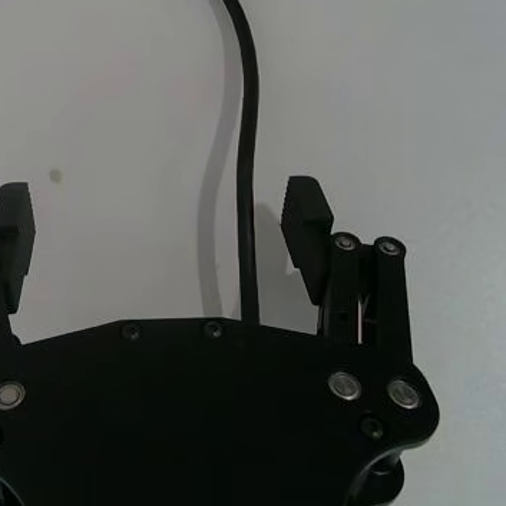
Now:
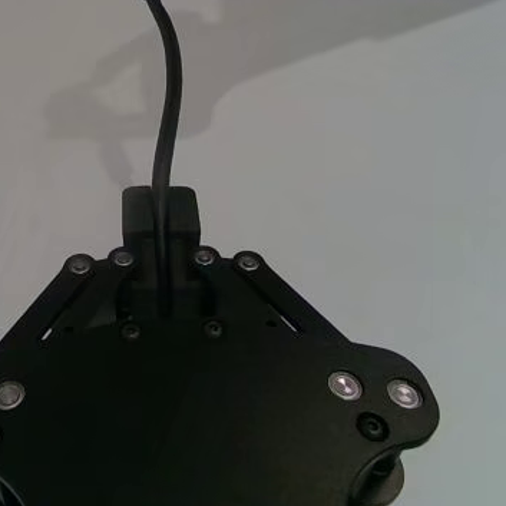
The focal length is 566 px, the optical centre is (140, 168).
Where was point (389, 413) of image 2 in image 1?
on the gripper
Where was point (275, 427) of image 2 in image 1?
on the gripper
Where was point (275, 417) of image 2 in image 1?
on the gripper
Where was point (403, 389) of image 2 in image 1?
on the gripper
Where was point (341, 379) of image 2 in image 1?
on the gripper
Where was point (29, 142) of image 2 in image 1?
out of view
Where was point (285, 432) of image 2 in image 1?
on the gripper
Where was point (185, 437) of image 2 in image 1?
on the gripper
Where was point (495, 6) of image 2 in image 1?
out of view
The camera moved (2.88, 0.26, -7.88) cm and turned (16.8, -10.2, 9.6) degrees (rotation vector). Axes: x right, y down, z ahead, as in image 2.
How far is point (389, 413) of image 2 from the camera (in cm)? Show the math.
Same point in image 1: it moves with the camera, so can't triangulate
Estimated depth: about 9.7 cm
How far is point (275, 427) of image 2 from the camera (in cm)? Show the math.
Same point in image 1: it moves with the camera, so can't triangulate
Estimated depth: about 9.4 cm
